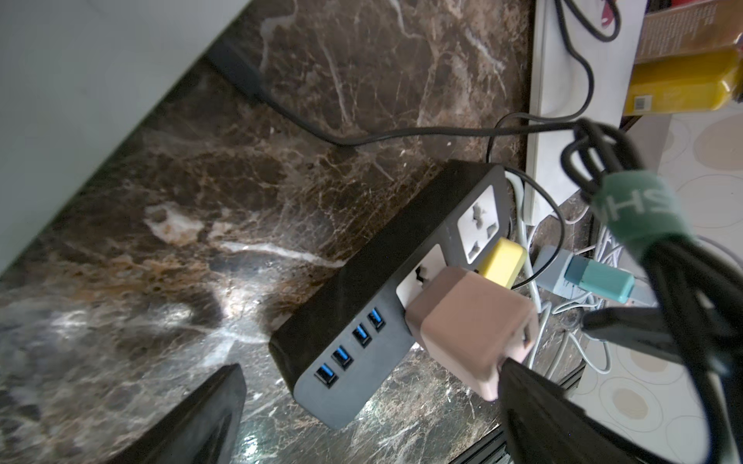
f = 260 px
Tell me the end-effector-frame translation to the charger plug at pixel (470, 321). Measure in cm. Answer: 4.4 right, 0.5 up, 2.1 forward
How far does the hand have to reach forward to get level with the yellow charger at pixel (501, 265) (cm)? Digits only. Answer: 9.4
tcp to the black power strip at pixel (344, 340) along the approach axis, how far
Measure in cm. Digits only. Answer: 1.9
